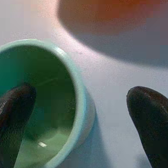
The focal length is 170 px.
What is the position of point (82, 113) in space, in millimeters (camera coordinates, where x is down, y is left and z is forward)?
(17, 1, 102)

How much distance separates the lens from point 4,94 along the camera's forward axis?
80 millimetres

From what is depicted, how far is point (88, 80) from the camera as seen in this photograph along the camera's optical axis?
0.589 ft

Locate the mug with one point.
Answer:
(73,91)

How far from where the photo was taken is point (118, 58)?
0.587 ft

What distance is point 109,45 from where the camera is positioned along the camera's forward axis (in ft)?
0.603

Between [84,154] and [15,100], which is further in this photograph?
[84,154]

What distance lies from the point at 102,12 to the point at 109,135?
13.0 cm

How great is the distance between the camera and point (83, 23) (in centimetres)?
19.6

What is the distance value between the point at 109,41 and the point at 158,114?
0.401 feet

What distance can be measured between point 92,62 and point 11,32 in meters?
0.117

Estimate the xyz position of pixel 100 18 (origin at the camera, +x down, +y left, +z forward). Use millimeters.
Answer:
(-72, -19, 193)

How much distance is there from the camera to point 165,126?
0.074 metres

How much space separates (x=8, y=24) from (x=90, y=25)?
0.112 metres

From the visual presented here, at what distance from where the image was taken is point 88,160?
0.161 m

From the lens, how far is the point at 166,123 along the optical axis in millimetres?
73

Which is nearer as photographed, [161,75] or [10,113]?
[10,113]

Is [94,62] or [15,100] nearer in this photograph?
[15,100]
